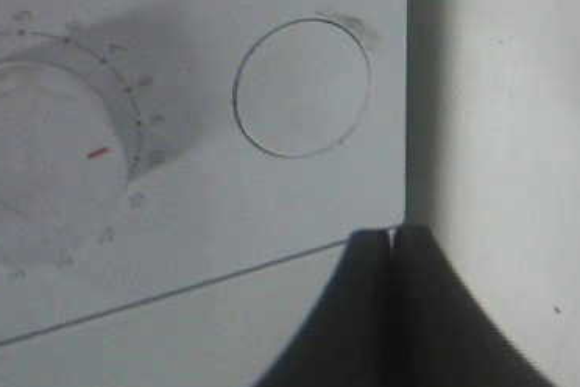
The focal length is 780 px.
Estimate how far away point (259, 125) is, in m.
0.181
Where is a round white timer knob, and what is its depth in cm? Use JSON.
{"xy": [19, 145], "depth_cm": 14.3}
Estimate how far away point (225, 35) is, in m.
0.170
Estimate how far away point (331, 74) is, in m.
0.185
